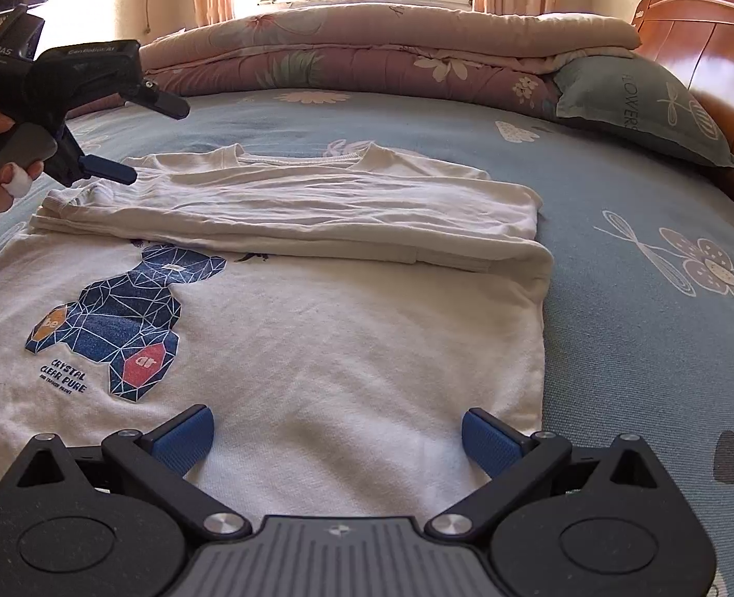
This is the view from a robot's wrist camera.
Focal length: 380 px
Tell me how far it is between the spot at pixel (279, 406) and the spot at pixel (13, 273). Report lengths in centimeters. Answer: 26.6 centimeters
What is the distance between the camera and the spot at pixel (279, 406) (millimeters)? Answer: 145 millimeters
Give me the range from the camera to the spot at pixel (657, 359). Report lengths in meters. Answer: 0.173 meters
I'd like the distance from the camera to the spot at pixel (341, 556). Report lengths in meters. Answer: 0.046 meters
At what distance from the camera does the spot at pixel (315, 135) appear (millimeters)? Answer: 462 millimeters
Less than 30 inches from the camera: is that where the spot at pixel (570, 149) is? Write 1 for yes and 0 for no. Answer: 1
